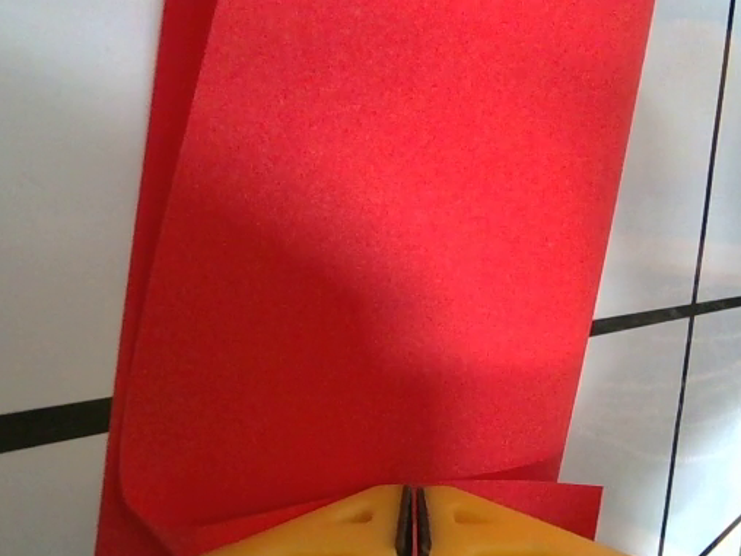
- to point at the red sheet at column 390, row 129 how must the gripper move in left right and up down
(in millimetres)
= left: 4 and up: 58
- Given the gripper's current pointing direction, how far ahead of the fingertips is the red sheet at column 390, row 129? (in millimetres)
= 16
